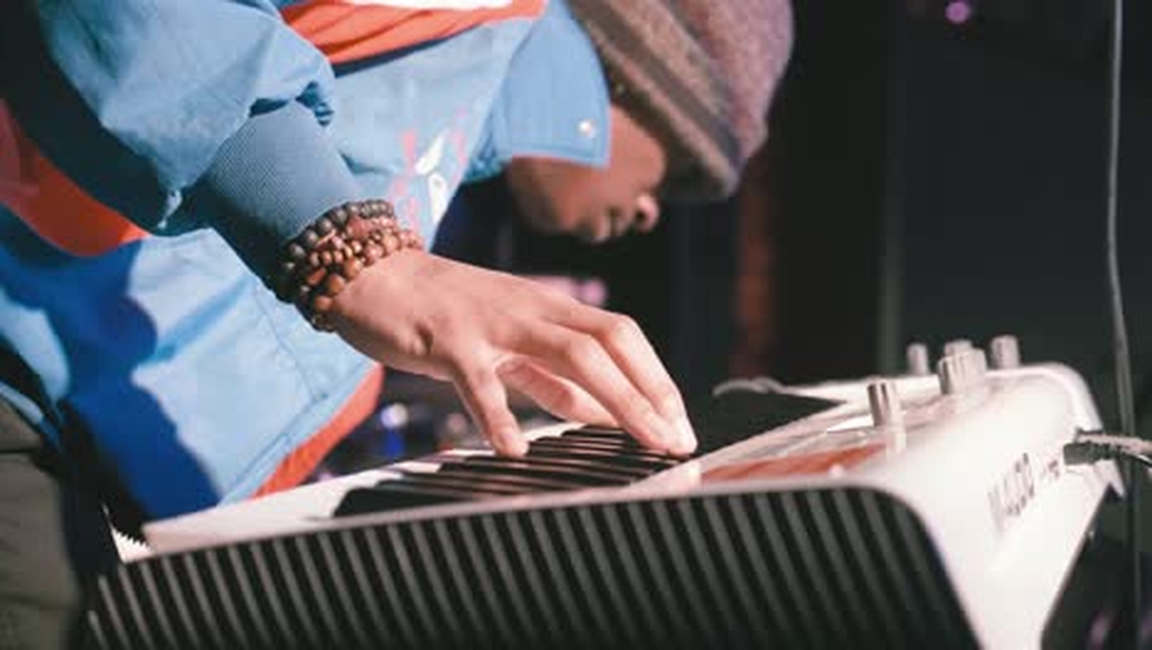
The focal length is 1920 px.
Q: How much is the distance from the shirt cuff seen at (x=276, y=183) to the piano key seen at (x=567, y=464)? Measure in cm. Return JSON.
A: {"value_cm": 19.8}
Q: Which one is closer to the lens, the piano key seen at (x=567, y=464) or the spot at (x=232, y=459), in this image? Return JSON.
A: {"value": "piano key seen at (x=567, y=464)"}
Q: Tell me the distance from the camera to the beaded bracelet seen at (x=336, y=254). Measure in cm. Return JSON.
A: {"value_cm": 91.5}
Q: how far away is the shirt cuff from the camera in this shot
Measure in cm. Return JSON.
A: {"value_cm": 93.9}
Q: What depth does the camera see the spot at (x=552, y=552) at? Measure in cm. Return JSON.
A: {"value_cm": 79.1}
Q: Camera distance of the spot at (x=112, y=299)? Measure in cm. Return JSON.
A: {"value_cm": 110.4}
Q: How far from the camera would you say the spot at (x=151, y=491) is? Measure in cm. Return JSON.
A: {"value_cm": 110.4}
